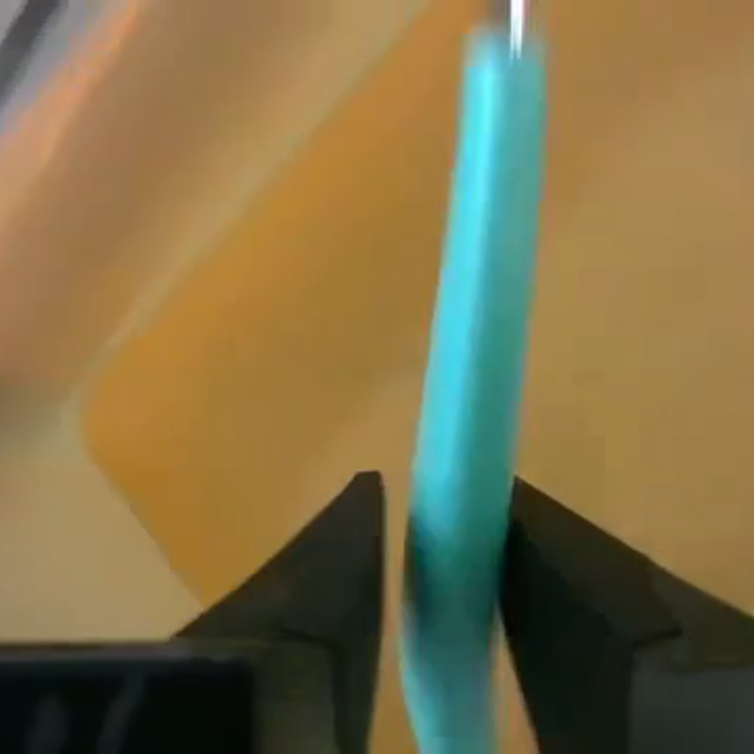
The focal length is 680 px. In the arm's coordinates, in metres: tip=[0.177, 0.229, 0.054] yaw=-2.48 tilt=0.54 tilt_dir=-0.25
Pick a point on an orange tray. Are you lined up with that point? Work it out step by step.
Orange tray: pixel (748, 315)
Going straight down, the gripper lands at: (439, 501)
Offset right in the image ≈ 0.055 m
Offset up in the image ≈ 0.036 m
Image right, in the arm's axes = (cos(yaw), sin(yaw)) = (cos(-2.48), sin(-2.48)) = (-0.789, -0.614)
Image up, in the arm's axes = (-sin(yaw), cos(yaw)) = (0.614, -0.789)
Move = offset right × image right + offset up × image up = 0.055 × (-0.789, -0.614) + 0.036 × (0.614, -0.789) = (-0.021, -0.062) m
Goal = tip + move = (0.177, 0.229) + (-0.021, -0.062) = (0.156, 0.167) m
Distance to move = √((-0.021)² + (-0.062)²) = 0.065 m
Lined up (within 0.02 m)? 0.065 ≥ 0.02, so no
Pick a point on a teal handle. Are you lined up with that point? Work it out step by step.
Teal handle: pixel (453, 503)
Going straight down, the gripper lands at: (439, 501)
Offset right in the image ≈ 0.008 m
Offset up in the image ≈ 0.002 m
Image right, in the arm's axes = (cos(yaw), sin(yaw)) = (cos(-2.48), sin(-2.48)) = (-0.789, -0.614)
Image up, in the arm's axes = (-sin(yaw), cos(yaw)) = (0.614, -0.789)
Move = offset right × image right + offset up × image up = 0.008 × (-0.789, -0.614) + 0.002 × (0.614, -0.789) = (-0.005, -0.006) m
Goal = tip + move = (0.177, 0.229) + (-0.005, -0.006) = (0.172, 0.223) m
Distance to move = √((-0.005)² + (-0.006)²) = 0.008 m
Lined up (within 0.02 m)? 0.008 < 0.02, so yes
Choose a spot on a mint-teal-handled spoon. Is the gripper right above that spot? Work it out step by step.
Mint-teal-handled spoon: pixel (470, 357)
Going straight down, the gripper lands at: (439, 501)
Offset right in the image ≈ 0.010 m
Offset up in the image ≈ 0.020 m
Image right, in the arm's axes = (cos(yaw), sin(yaw)) = (cos(-2.48), sin(-2.48)) = (-0.789, -0.614)
Image up, in the arm's axes = (-sin(yaw), cos(yaw)) = (0.614, -0.789)
Move = offset right × image right + offset up × image up = 0.010 × (-0.789, -0.614) + 0.020 × (0.614, -0.789) = (0.004, -0.022) m
Goal = tip + move = (0.177, 0.229) + (0.004, -0.022) = (0.181, 0.207) m
Distance to move = √(0.004² + (-0.022)²) = 0.022 m
Lined up (within 0.02 m)? 0.022 ≥ 0.02, so no
